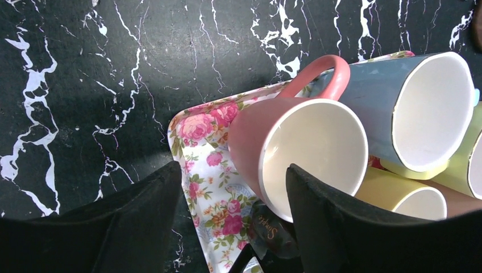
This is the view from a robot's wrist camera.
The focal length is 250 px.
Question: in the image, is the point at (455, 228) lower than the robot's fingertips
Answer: Yes.

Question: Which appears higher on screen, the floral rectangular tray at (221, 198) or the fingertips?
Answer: The fingertips are higher in the 2D image.

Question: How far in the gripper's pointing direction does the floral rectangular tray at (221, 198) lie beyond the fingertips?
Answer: Looks like 3 centimeters.

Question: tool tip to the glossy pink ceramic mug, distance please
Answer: I'd put it at 8 centimeters.

